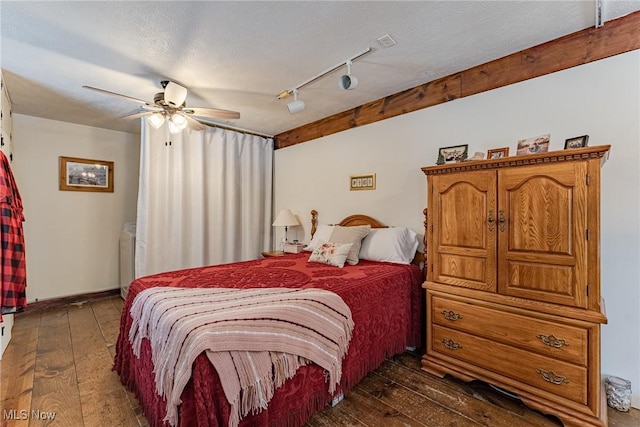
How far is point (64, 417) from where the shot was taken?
5.59ft

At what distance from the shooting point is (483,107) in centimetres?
248

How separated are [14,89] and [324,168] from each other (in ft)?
10.9

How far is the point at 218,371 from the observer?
122cm

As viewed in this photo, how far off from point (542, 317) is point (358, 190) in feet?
7.01

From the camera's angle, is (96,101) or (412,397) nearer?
(412,397)

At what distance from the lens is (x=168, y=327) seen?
4.54ft

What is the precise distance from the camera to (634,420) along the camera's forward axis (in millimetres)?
1705

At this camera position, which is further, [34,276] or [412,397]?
[34,276]

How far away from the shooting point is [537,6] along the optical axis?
68.4 inches

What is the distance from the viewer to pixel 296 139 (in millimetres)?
4316

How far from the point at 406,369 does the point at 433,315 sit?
1.60ft

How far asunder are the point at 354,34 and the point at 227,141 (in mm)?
2789

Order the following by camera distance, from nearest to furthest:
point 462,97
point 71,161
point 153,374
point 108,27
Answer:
point 153,374
point 108,27
point 462,97
point 71,161

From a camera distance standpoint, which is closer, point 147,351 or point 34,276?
point 147,351

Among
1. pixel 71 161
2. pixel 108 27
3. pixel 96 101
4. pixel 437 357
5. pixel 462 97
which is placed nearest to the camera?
pixel 108 27

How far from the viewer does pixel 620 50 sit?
6.19ft

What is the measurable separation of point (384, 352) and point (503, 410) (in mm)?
787

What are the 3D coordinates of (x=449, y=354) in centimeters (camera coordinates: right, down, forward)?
(98, 106, 215)

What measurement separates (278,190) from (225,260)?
1.37 metres

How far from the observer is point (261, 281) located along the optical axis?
2.09m

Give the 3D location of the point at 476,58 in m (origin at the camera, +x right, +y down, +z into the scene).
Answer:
(1.29, -1.28, 2.35)

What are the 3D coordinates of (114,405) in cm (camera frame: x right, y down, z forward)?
(-131, 123, 182)
